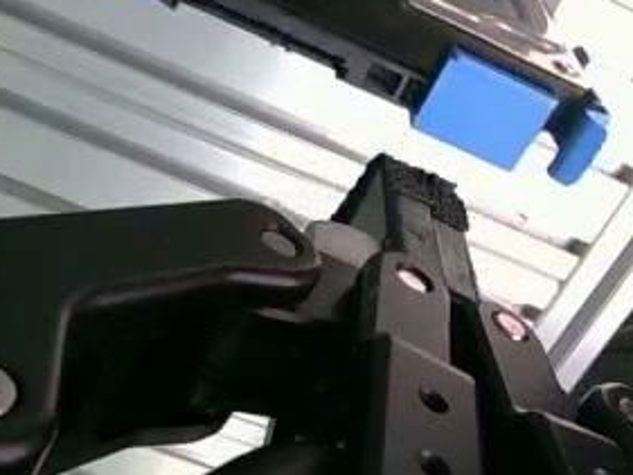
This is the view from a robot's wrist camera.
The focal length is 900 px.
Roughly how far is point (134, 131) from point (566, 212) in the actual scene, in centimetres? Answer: 19 centimetres
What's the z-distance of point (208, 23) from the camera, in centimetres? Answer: 35 centimetres
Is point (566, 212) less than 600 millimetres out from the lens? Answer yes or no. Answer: yes
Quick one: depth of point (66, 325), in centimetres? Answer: 9 centimetres
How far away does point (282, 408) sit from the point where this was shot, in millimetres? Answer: 114 millimetres
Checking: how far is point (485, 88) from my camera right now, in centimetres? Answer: 19 centimetres
